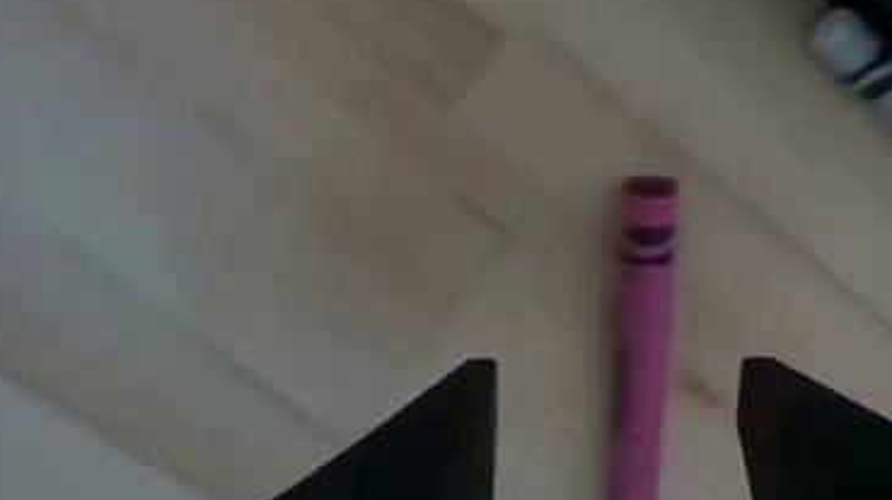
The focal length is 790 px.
Measured from the fingertips, the red-pink crayon is 1.3 inches away.
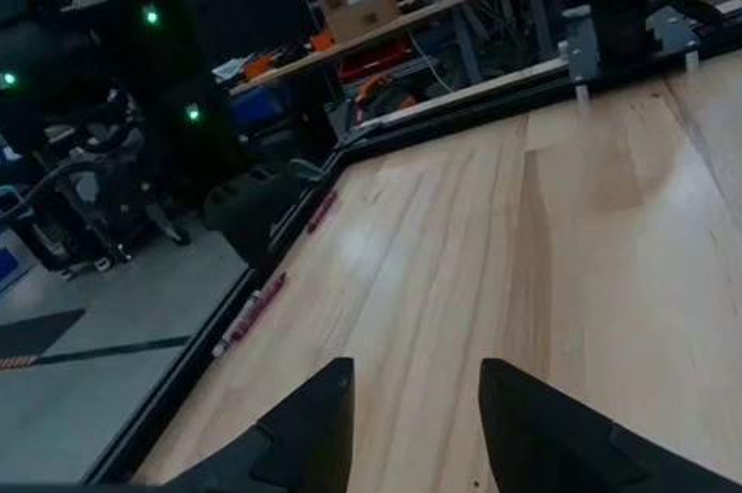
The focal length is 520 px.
Measured from the fingertips, the red-pink crayon at [278, 280] is 16.0 inches away.
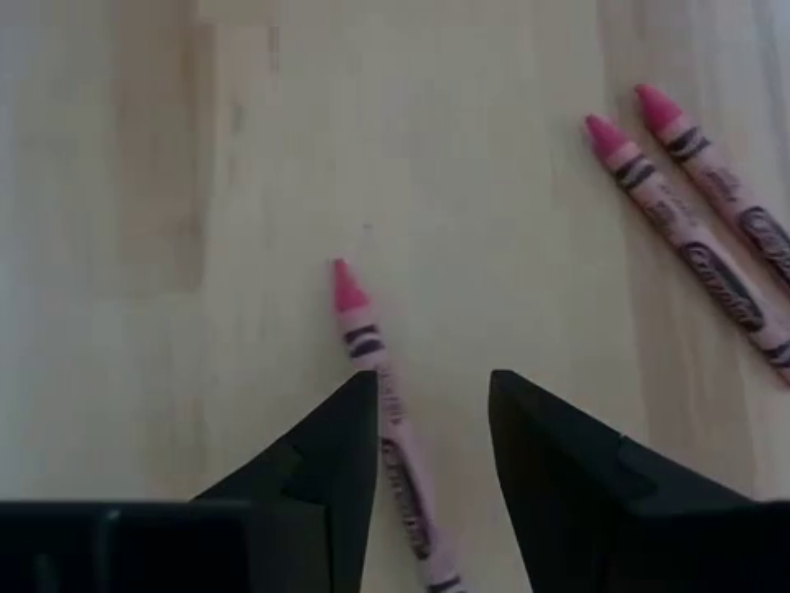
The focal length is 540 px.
Measured from the fingertips, the pink crayon at [402, 460] is 1.0 inches away.
